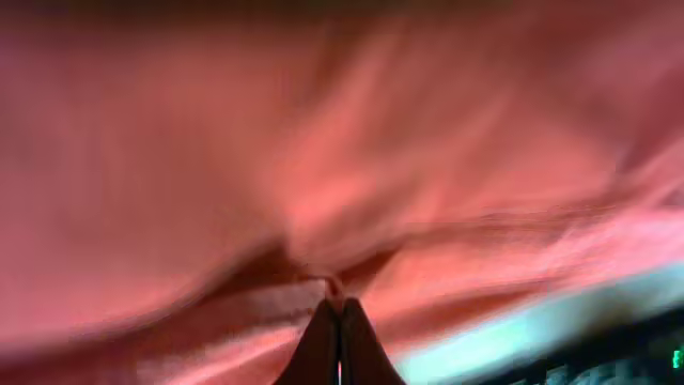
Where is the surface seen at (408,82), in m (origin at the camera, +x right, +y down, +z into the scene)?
(0.017, -0.030, 0.093)

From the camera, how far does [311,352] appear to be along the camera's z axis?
0.065 m

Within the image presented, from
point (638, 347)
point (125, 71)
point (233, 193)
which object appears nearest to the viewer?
point (125, 71)

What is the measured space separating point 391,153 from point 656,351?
376 millimetres

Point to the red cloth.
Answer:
(321,162)

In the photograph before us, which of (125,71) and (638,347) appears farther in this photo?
(638,347)

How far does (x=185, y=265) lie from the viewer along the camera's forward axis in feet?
0.340

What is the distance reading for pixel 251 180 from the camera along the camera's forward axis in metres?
0.095

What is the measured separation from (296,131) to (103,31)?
4.5 cm

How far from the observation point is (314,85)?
85mm

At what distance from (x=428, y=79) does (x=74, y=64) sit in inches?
3.19

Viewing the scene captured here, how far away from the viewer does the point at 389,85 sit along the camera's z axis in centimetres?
9.2

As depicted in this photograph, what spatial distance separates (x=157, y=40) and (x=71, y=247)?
0.196ft

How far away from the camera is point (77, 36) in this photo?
6.6cm

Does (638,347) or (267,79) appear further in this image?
(638,347)

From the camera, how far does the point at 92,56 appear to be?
0.223 feet

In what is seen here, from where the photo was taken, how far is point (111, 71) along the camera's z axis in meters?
0.070

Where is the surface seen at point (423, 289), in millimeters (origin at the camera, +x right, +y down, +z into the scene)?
(37, 44, 159)
